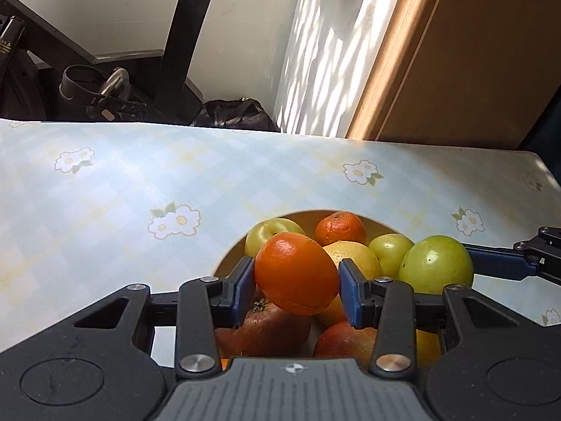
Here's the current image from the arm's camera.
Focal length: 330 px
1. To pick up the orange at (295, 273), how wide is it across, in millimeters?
That'd be about 40 millimeters.
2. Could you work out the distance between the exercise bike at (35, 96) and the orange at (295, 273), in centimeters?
Looks like 78.9 centimeters.
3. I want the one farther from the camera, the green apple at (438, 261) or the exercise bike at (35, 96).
The exercise bike is more distant.
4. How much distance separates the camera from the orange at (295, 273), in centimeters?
Its depth is about 13.8 centimeters.
